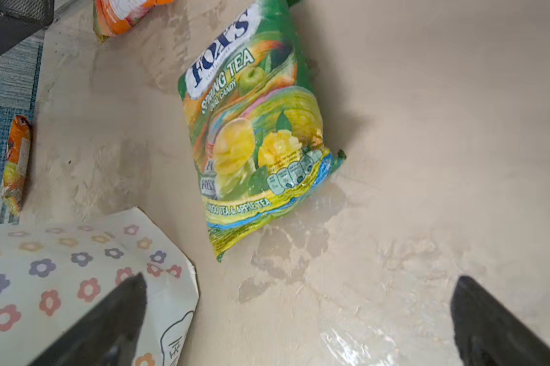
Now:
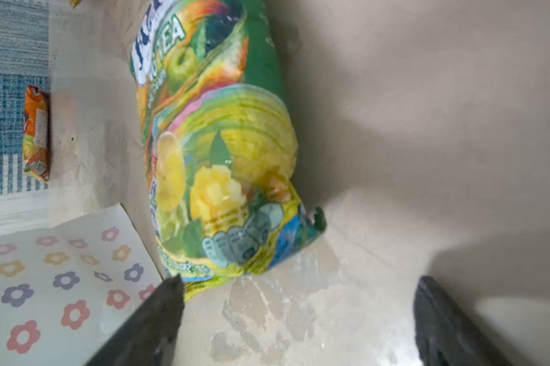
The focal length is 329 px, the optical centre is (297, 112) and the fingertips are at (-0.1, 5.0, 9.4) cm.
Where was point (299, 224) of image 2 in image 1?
[330, 158]
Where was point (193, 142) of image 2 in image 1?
[262, 120]
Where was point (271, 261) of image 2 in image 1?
[313, 183]
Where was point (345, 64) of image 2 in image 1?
[348, 81]
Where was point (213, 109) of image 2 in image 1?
[278, 100]
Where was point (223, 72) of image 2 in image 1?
[283, 80]
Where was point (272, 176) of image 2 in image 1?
[313, 135]
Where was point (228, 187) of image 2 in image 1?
[290, 140]
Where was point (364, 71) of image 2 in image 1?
[360, 84]
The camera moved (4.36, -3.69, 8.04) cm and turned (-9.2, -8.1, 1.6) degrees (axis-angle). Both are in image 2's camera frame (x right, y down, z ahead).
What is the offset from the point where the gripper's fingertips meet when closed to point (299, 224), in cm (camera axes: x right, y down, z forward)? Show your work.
Match in image 1: (330, 158)
Lens distortion: small
With the camera's turn undone = (330, 158) rotated by (9.2, 8.1, -1.6) degrees = (378, 104)
Disparity in y = 104 − 224 = -120 px
Pixels from centre = 104 − 112 = -8 px
Depth = (focal length × move down − pixels from centre × move ahead) ÷ disparity = (329 × (-3.69) − (-8) × 8.04) ÷ (-120) = (-1214.01 − (-64.32)) ÷ (-120) = -1149.69 ÷ (-120) = 9.6 cm
Right of the camera ≈ 0.0 cm
Down from the camera ≈ 3.1 cm
From the fingertips = (right, down, depth) − fingertips = (0.0, 3.1, 9.6) − (-0.1, 5.0, 9.4) = (0.1, -1.9, 0.2) cm
Would the fingertips close on that exact spot? maybe
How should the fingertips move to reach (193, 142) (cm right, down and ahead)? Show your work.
Match in image 1: (262, 120)
Lens distortion: small
With the camera's turn undone = (262, 120) rotated by (9.2, 8.1, -1.6) degrees = (308, 67)
Disparity in x = 308 − 193 = 115 px
Pixels from centre = 308 − 297 = 11 px
Depth = (focal length × move right − pixels from centre × move ahead) ÷ disparity = (329 × 4.36 − 11 × 8.04) ÷ 115 = (1434.44 − 88.44) ÷ 115 = 1346 ÷ 115 = 11.7 cm
Right of the camera = (x − centre x) × depth ÷ focal length = (193 − 297) × 11.7 ÷ 329 = -3.7 cm
Down from the camera = (y − centre y) × depth ÷ focal length = (142 − 112) × 11.7 ÷ 329 = 1.1 cm
From the fingertips = (right, down, depth) − fingertips = (-3.7, 1.1, 11.7) − (-0.1, 5.0, 9.4) = (-3.6, -3.9, 2.3) cm
Would the fingertips close on that exact spot? no
